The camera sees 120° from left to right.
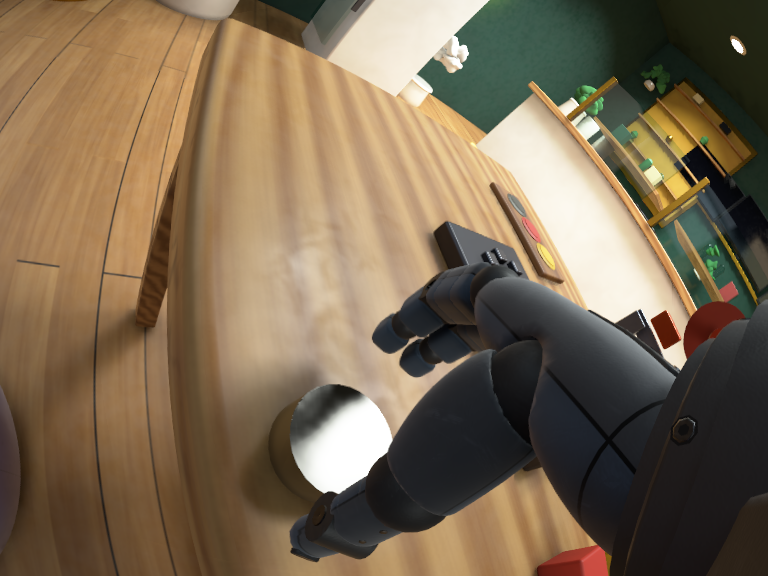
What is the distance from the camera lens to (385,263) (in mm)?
283

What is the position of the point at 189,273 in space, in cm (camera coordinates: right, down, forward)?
(-10.4, -0.8, 17.7)

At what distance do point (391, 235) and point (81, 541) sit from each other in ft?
2.768

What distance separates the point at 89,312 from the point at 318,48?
94.01 inches

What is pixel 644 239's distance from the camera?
7.425 feet

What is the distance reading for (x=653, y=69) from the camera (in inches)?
154.70

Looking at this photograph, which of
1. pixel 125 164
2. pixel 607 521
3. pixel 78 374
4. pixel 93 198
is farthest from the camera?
pixel 125 164

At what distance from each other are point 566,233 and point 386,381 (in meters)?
3.012

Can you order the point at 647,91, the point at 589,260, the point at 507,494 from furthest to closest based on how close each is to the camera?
the point at 647,91 → the point at 589,260 → the point at 507,494

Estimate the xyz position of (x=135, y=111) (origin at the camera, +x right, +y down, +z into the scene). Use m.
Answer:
(-0.967, -0.687, 1.084)

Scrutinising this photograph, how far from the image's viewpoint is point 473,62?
12.489ft

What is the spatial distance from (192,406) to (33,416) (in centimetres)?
78.1

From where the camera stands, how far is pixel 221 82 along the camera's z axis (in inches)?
10.73

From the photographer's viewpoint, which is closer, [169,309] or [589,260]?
[169,309]

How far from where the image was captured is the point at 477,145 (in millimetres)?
3556

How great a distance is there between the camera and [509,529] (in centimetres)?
21.2

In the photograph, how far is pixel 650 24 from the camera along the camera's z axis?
3367 mm

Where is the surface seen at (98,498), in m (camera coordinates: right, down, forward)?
(-0.597, 0.440, 0.513)

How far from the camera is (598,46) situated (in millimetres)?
3742

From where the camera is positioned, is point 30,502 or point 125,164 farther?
point 125,164

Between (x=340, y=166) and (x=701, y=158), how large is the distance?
217.62 inches

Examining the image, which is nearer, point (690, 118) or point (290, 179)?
point (290, 179)

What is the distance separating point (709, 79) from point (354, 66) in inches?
209.29
